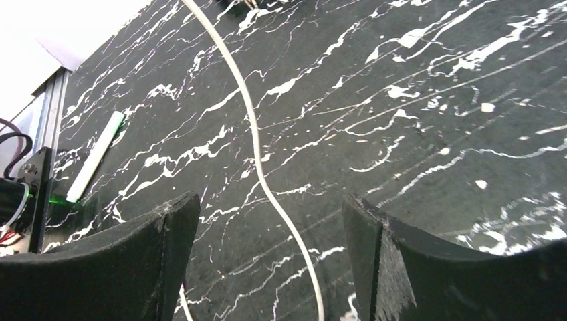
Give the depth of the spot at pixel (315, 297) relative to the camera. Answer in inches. 6.9in.
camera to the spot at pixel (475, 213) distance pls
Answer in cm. 15.3cm.
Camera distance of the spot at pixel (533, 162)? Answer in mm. 150mm.
